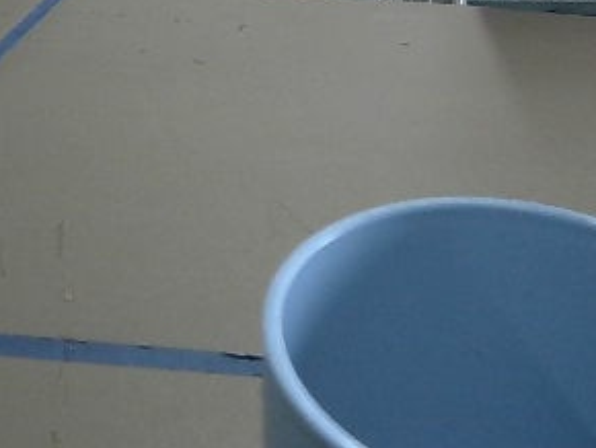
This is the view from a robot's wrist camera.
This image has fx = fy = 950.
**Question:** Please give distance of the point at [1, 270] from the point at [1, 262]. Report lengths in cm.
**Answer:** 0.5 cm.

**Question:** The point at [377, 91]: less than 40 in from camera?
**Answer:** Yes.

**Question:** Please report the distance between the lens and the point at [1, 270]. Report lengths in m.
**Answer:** 0.337 m.

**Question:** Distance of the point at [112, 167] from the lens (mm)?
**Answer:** 408 mm.

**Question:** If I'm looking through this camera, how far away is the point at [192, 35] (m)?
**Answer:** 0.559 m.

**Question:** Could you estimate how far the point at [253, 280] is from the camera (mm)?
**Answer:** 340 mm.

